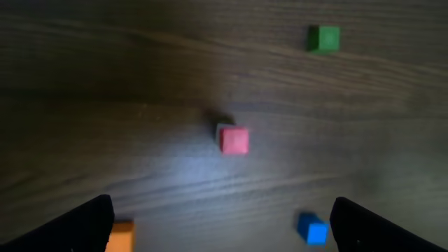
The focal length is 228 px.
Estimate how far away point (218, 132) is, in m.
0.268
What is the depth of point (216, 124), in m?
0.276
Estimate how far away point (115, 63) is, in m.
0.252
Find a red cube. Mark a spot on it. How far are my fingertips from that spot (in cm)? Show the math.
Where the fingertips would meet: at (219, 210), depth ≈ 9.6 cm
Red cube: at (234, 140), depth ≈ 24.2 cm
Forward = object depth − fingertip depth = 24.2 − 9.6 = 14.6 cm
Right of the fingertips ≈ 1.7 cm
Down from the fingertips ≈ -2.1 cm
Straight-line distance = √(forward² + right² + down²) = √(14.6² + 1.7² + (-2.1)²) = 14.8 cm
